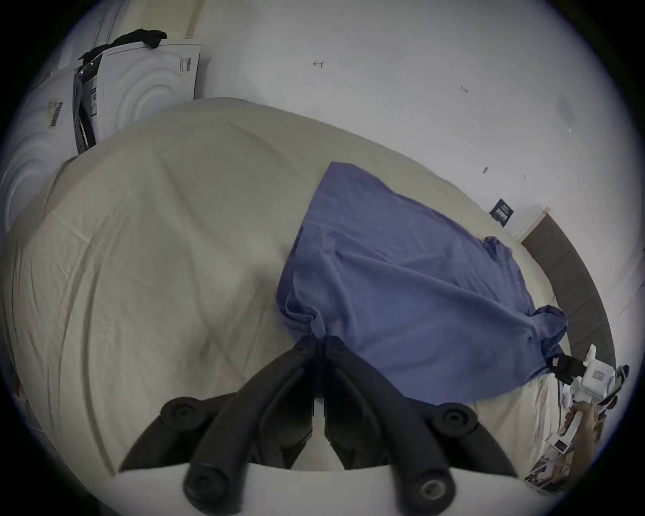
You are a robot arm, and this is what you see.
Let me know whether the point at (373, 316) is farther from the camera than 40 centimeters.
No.

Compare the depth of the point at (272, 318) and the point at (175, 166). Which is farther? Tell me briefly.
The point at (175, 166) is further away.

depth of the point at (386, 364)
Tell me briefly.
Around 14.2 centimeters.

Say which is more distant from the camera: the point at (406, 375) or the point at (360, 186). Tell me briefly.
It would be the point at (360, 186).

